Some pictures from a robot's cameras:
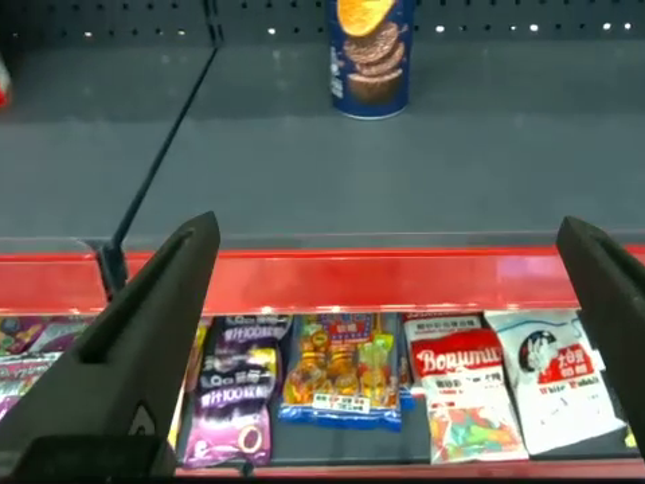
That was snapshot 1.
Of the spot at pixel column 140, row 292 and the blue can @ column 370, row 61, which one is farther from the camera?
The blue can @ column 370, row 61.
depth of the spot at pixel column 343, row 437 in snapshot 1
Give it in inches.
Around 22.1 inches.
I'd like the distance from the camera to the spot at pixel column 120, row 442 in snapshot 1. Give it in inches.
Around 2.5 inches.
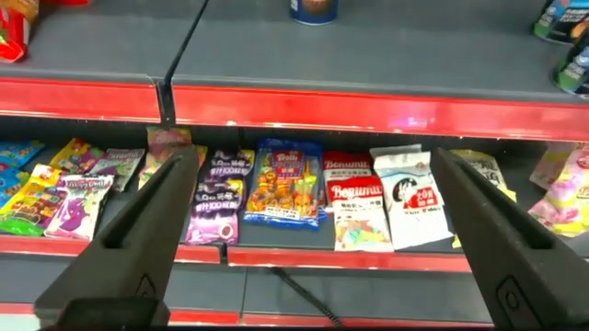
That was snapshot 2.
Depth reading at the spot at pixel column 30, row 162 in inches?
Around 30.6 inches.
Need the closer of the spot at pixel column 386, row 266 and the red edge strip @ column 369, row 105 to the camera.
The red edge strip @ column 369, row 105.
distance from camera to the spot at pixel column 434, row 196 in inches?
Around 26.5 inches.
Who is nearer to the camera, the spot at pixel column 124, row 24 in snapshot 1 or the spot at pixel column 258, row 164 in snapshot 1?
The spot at pixel column 258, row 164 in snapshot 1.
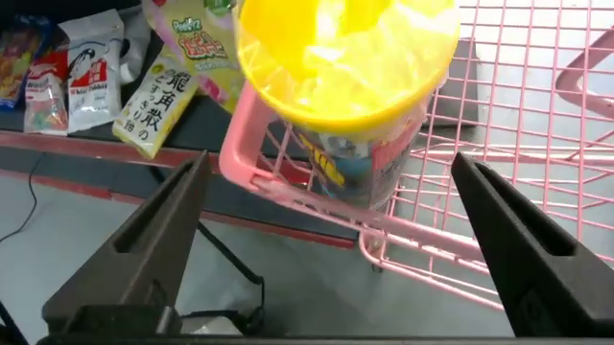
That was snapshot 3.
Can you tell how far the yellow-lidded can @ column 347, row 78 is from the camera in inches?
Around 3.4 inches.
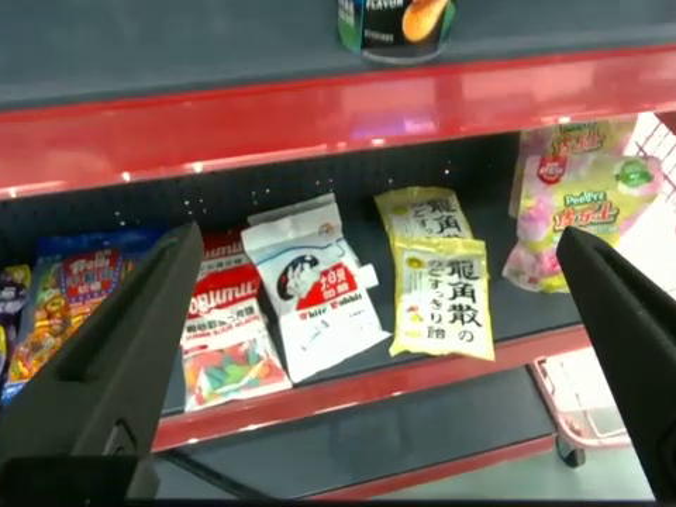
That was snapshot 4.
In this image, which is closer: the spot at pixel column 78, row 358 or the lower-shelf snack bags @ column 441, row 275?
The spot at pixel column 78, row 358.
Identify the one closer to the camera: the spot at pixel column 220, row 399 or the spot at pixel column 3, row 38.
The spot at pixel column 3, row 38.
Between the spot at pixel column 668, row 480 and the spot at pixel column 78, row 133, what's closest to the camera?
The spot at pixel column 668, row 480.
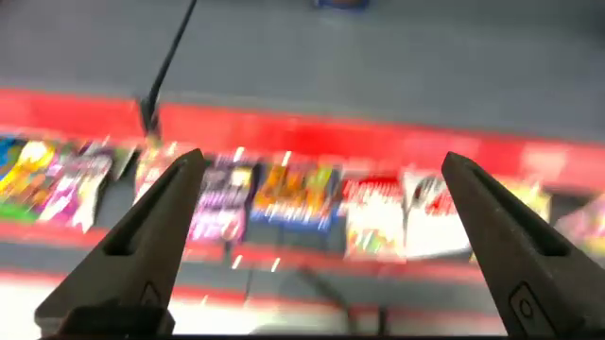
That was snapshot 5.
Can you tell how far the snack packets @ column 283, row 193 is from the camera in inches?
Around 24.6 inches.
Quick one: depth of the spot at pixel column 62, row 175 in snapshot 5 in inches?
Around 25.5 inches.
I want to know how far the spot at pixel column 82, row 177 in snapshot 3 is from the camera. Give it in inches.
Around 45.3 inches.
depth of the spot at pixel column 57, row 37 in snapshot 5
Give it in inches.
Around 11.3 inches.
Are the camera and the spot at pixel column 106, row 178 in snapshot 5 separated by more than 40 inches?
No.
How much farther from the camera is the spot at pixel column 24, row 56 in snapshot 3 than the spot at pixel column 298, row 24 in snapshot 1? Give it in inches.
9.3 inches.
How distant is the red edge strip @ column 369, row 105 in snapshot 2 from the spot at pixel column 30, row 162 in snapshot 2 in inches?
Around 35.4 inches.
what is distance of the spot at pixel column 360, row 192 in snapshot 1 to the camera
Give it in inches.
Around 11.2 inches.
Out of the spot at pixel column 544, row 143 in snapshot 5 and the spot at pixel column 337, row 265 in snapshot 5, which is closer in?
The spot at pixel column 544, row 143 in snapshot 5.
